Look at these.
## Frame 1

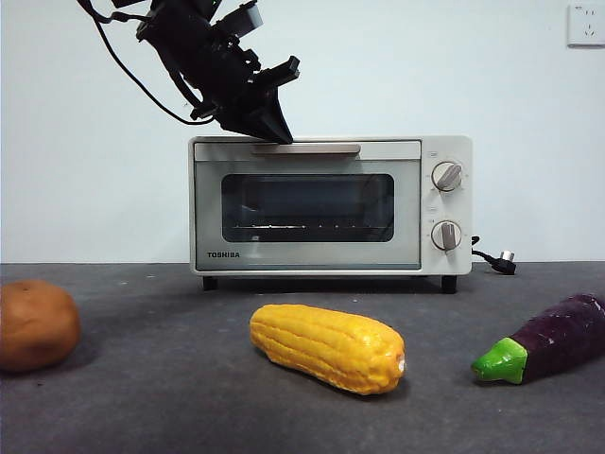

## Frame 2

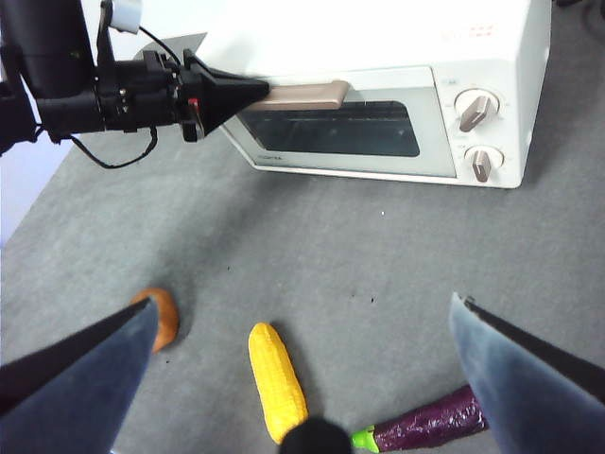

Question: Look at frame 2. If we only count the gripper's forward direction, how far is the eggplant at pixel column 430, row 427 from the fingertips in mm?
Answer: 175 millimeters.

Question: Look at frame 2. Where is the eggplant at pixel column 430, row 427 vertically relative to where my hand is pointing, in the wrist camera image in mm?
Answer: 232 millimeters down.

